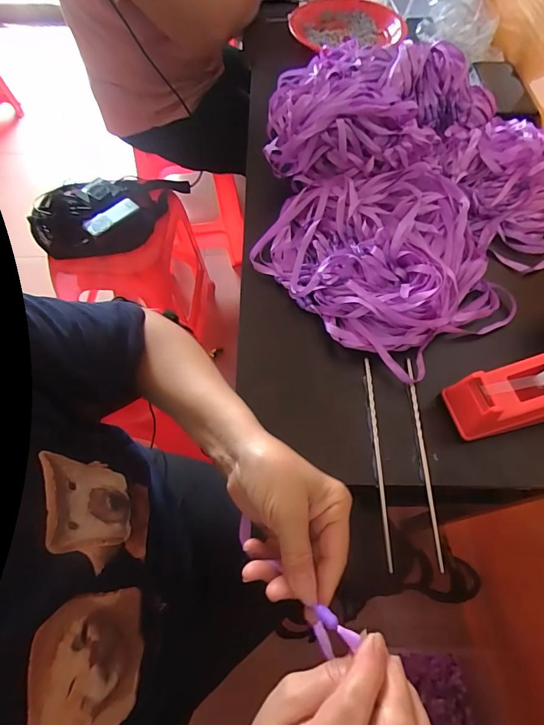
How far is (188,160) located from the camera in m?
1.187

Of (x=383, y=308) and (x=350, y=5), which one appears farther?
(x=350, y=5)

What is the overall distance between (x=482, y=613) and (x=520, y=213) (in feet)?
2.708

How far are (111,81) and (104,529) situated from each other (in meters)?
1.141

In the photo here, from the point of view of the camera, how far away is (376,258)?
18.84 inches

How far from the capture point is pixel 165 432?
0.764 metres

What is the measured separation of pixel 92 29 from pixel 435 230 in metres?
0.969

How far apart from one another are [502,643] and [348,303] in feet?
2.772

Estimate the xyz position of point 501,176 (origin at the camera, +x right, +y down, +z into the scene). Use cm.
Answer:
(32.7, -26.5, 57.5)

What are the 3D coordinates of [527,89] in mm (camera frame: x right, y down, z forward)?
(574, -612, 905)

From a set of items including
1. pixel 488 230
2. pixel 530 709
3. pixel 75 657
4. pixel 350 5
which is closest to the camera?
pixel 75 657

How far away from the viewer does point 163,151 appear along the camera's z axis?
1.158 meters

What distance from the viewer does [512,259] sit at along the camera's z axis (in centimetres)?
56.1

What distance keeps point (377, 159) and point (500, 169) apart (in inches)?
7.50

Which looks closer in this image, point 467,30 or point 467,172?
point 467,172

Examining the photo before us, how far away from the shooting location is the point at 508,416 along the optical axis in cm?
40.1

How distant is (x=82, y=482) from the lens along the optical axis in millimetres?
312

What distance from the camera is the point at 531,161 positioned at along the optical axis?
57.1 centimetres

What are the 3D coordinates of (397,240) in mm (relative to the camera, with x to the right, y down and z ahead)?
(152, -147, 487)

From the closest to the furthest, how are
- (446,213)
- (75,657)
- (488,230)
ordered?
(75,657) < (446,213) < (488,230)

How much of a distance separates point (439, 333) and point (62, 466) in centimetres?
42.4

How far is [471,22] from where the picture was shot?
32.29 inches

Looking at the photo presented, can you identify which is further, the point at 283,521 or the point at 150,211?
the point at 150,211
